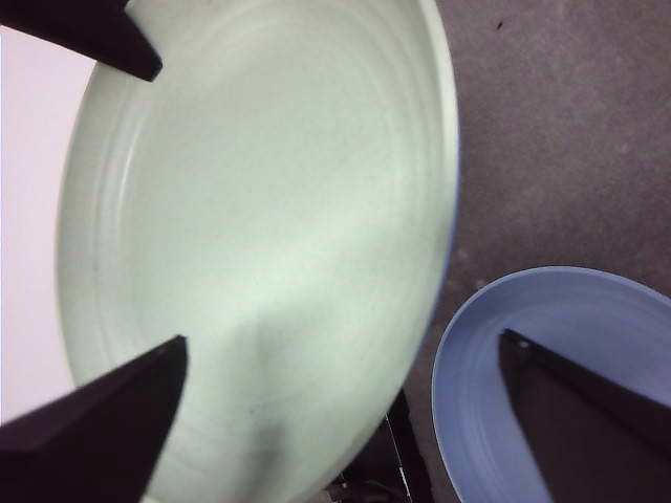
L/R offset from the jaws to the blue plate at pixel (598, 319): 0.146m right
sensor-to-blue plate distance: 0.274m
